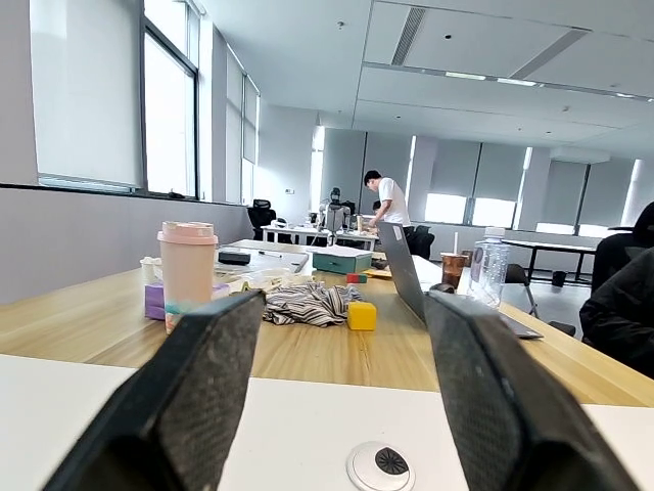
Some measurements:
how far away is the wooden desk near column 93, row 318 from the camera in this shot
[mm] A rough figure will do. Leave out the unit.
508
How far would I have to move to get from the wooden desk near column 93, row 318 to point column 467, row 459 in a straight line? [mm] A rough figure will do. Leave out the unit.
612
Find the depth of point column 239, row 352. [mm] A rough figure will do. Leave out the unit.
82
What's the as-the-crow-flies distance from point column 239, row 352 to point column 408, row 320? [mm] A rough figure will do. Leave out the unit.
595
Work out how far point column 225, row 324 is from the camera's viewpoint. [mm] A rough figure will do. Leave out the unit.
73
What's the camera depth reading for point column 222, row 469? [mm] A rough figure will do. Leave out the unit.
73
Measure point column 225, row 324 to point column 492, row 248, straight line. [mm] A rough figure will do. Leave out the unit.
575
